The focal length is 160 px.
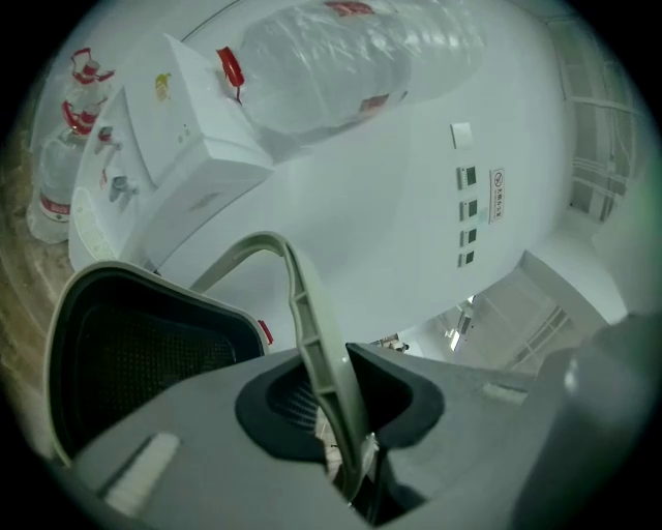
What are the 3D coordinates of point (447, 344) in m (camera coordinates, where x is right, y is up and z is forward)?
(3.469, -2.355, 3.811)

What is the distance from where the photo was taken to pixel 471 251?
607 mm

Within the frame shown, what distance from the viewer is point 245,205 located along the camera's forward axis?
1.376 feet

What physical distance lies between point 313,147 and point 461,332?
4.951 meters

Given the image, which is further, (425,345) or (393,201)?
(425,345)

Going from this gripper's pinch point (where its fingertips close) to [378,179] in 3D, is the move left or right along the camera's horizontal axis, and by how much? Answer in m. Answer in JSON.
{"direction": "right", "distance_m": 0.128}

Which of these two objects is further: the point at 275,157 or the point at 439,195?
the point at 439,195

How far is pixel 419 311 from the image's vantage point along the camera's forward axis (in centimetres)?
79.2

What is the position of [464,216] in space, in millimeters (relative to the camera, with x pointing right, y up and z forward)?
(539, 203, 509)

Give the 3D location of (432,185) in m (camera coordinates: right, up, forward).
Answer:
(0.337, 0.272, 0.438)

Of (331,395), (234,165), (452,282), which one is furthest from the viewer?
(452,282)

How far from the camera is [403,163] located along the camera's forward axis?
396 mm

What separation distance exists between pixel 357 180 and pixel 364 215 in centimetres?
11.2

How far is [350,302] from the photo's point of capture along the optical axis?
2.248 ft

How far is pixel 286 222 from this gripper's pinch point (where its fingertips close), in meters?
0.432

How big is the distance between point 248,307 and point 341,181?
0.642 m

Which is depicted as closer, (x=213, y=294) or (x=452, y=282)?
(x=213, y=294)

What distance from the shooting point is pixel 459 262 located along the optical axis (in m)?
0.634

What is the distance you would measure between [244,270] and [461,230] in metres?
0.895

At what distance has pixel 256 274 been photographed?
1.847ft

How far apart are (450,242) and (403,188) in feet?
1.103

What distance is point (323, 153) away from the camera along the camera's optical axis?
0.370 meters

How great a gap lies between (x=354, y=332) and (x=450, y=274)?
0.591 meters

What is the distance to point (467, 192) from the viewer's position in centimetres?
45.2

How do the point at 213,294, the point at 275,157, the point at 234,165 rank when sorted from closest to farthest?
the point at 234,165
the point at 275,157
the point at 213,294

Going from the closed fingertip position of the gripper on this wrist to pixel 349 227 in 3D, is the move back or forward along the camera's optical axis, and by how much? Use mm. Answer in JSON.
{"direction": "forward", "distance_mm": 386}

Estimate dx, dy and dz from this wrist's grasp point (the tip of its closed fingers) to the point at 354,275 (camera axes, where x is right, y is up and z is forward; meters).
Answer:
(0.077, 0.016, 0.496)
